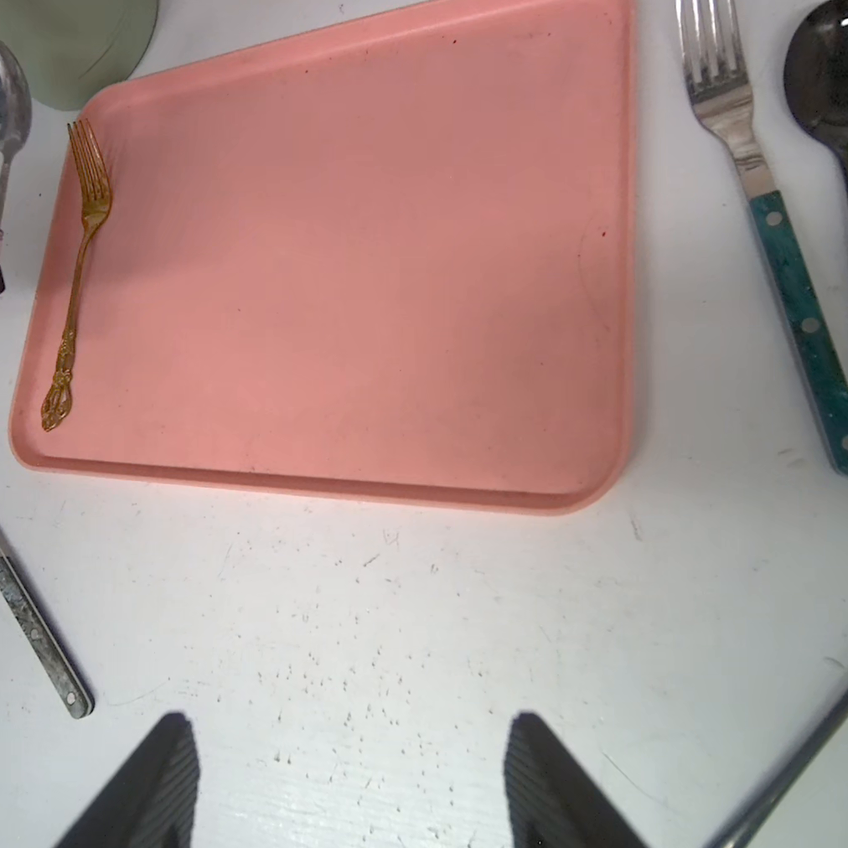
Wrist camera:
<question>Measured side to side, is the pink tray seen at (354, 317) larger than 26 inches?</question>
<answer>No</answer>
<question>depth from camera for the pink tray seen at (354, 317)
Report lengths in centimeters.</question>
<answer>About 31.4 centimeters</answer>
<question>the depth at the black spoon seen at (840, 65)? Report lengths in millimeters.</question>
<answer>About 237 millimeters</answer>
